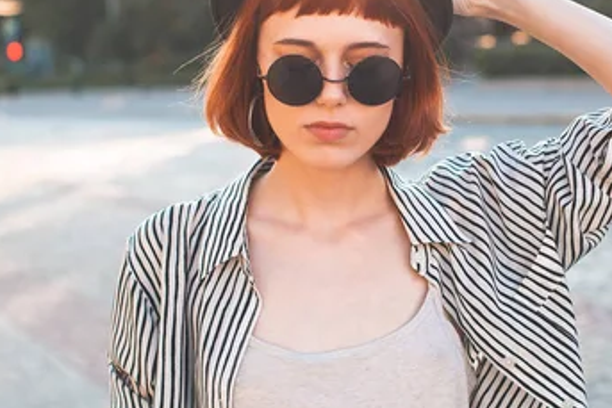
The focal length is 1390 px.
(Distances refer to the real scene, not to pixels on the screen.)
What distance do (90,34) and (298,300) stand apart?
6381 centimetres

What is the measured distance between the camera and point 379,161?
219 centimetres

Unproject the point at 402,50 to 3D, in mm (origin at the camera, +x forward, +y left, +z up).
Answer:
(2068, -144, 229)

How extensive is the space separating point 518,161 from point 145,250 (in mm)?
598

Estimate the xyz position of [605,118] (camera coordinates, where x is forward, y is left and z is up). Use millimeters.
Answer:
(2177, -474, 135)

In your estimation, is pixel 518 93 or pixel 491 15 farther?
pixel 518 93

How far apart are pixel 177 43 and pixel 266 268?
2128 inches

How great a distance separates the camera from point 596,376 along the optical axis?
6.66 meters

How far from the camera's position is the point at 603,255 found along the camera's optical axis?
9.98 m

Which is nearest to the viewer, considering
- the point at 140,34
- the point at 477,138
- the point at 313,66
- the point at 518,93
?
the point at 313,66

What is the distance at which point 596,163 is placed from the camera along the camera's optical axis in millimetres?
2145

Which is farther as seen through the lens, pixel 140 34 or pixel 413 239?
pixel 140 34

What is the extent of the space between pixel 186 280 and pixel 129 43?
57.8m

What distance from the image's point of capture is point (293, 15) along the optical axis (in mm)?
1998

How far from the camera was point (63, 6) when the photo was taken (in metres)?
63.3

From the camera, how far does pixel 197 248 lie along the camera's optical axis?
2.04 meters

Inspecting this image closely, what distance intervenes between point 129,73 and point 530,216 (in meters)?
54.9

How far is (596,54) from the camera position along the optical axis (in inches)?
85.6

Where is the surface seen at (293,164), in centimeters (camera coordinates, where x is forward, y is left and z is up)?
(210, 2, 6)

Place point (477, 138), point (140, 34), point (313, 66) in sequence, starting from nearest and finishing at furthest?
point (313, 66) → point (477, 138) → point (140, 34)

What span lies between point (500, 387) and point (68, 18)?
63067 mm

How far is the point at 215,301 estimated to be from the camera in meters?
1.98

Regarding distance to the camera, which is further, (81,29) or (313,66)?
(81,29)
